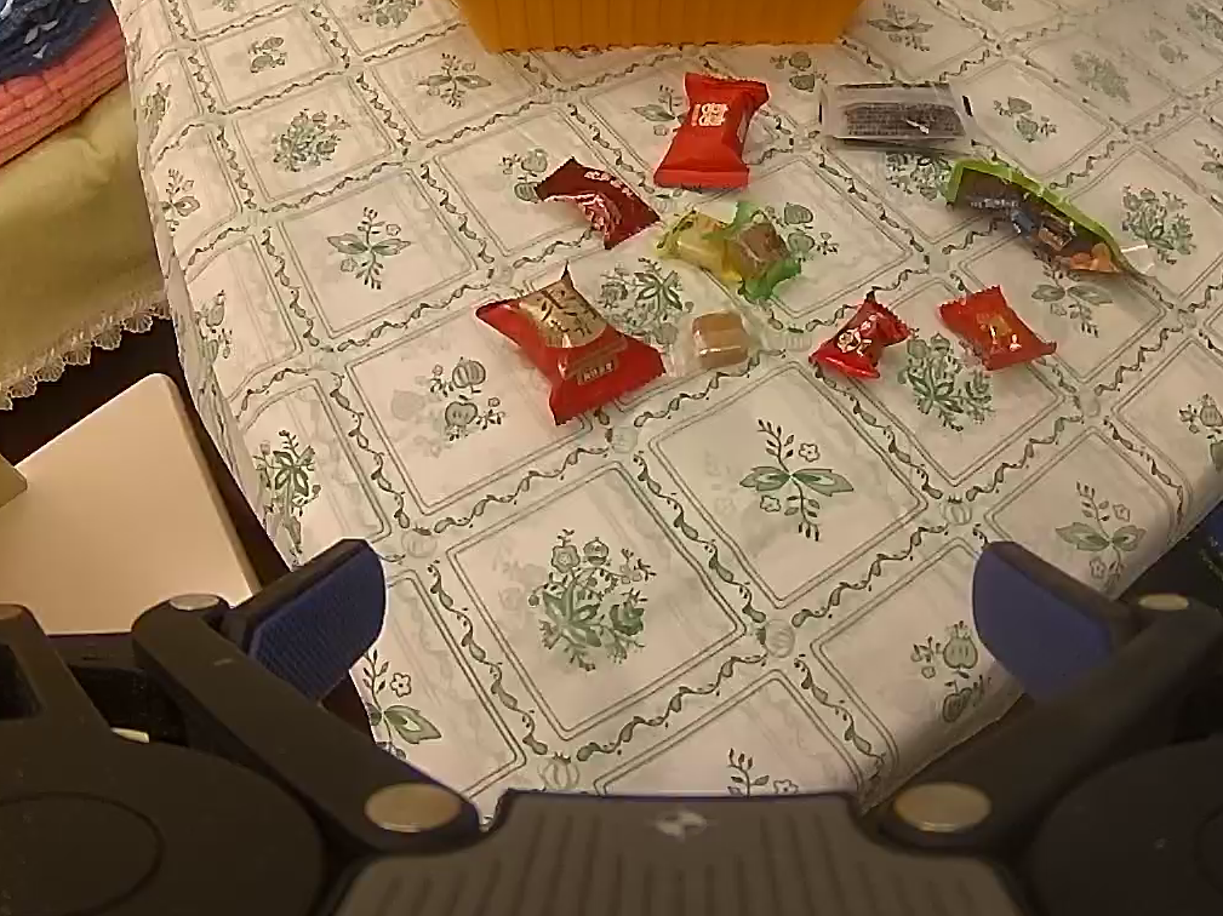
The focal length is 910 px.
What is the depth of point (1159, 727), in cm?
7.3
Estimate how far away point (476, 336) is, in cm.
38.1
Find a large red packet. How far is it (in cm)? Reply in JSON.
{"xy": [572, 345], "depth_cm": 34.2}
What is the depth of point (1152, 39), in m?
0.558
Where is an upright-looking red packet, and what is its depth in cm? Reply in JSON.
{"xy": [709, 130], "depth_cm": 43.4}
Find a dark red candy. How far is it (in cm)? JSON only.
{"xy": [596, 202], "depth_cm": 41.3}
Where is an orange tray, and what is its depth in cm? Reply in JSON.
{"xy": [661, 18], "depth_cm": 49.5}
